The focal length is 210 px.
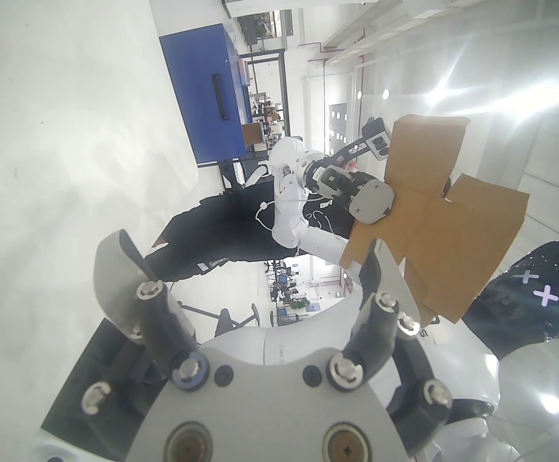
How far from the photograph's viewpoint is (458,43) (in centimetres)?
330.2

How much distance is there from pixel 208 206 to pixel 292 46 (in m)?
7.47

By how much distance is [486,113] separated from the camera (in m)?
3.12

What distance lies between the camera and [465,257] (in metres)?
0.21

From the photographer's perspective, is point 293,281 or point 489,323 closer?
point 489,323

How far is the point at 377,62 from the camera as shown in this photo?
5397 millimetres

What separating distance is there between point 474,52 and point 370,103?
2.94 meters

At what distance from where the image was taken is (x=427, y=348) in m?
0.33

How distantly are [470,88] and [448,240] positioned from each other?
5147mm

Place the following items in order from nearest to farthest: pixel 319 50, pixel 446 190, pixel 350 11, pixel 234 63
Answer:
pixel 446 190 → pixel 234 63 → pixel 350 11 → pixel 319 50

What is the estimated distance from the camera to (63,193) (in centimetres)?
23.3

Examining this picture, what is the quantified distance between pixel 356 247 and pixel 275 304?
20.881ft

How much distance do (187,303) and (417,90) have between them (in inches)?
235.09

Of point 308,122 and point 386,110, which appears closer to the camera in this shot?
point 386,110

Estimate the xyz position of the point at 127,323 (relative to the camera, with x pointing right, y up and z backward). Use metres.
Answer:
(-0.052, -0.033, -0.073)

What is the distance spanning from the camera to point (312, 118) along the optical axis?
691.4 cm

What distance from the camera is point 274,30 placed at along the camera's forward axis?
5730 mm

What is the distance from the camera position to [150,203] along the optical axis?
0.41 m

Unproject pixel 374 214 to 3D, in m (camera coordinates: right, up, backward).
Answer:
(0.138, 0.022, -0.278)

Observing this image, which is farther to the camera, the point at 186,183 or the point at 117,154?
the point at 186,183

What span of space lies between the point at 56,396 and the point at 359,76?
27.059 ft

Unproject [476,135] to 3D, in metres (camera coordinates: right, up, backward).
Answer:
(3.563, 1.656, -3.361)

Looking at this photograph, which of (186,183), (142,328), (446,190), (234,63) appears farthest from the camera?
(234,63)
